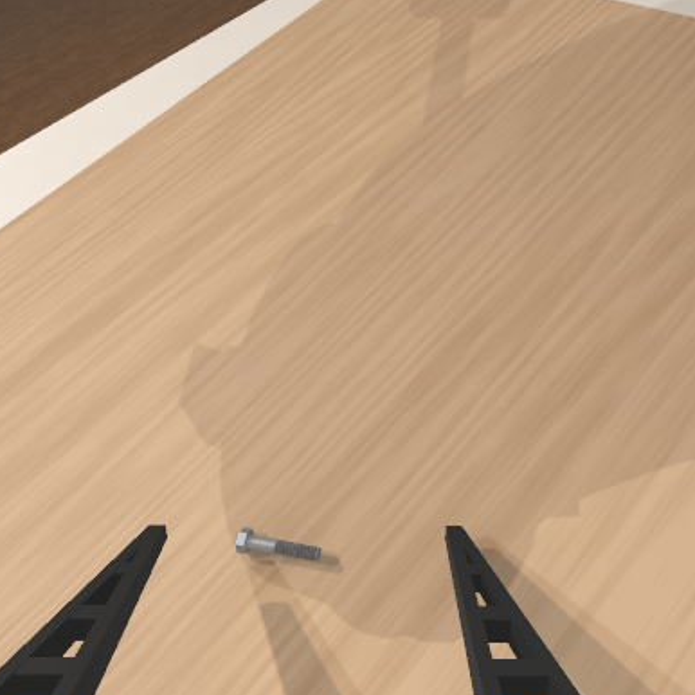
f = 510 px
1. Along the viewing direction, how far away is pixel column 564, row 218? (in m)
0.192 m, roughly.
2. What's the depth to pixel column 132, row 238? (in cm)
24.2 cm from the camera.
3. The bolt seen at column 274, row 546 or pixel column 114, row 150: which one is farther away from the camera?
I think pixel column 114, row 150.
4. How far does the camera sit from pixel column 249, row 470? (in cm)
That's 17.1 cm.
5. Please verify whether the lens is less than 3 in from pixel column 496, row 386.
no
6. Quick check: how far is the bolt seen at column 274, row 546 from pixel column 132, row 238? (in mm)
Around 164 mm, point to point.
